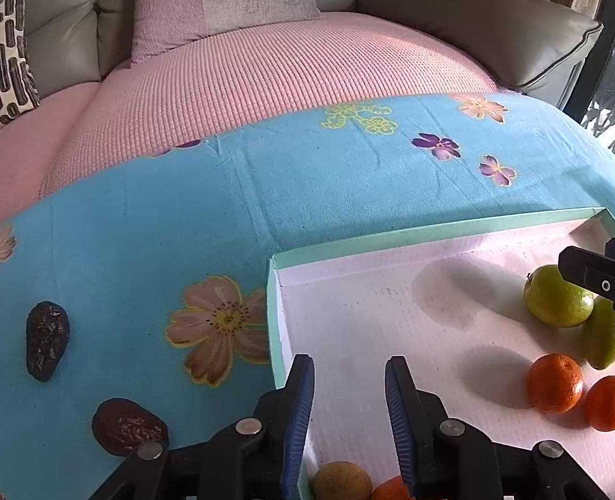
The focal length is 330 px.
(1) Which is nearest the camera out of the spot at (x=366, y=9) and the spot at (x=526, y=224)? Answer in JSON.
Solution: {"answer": "spot at (x=526, y=224)"}
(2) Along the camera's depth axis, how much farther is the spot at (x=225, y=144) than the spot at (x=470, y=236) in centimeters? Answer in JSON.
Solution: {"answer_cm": 10.2}
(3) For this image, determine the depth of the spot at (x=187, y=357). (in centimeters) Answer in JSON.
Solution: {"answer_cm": 18.4}
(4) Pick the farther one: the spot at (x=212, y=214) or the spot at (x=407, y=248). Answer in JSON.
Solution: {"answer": "spot at (x=212, y=214)"}
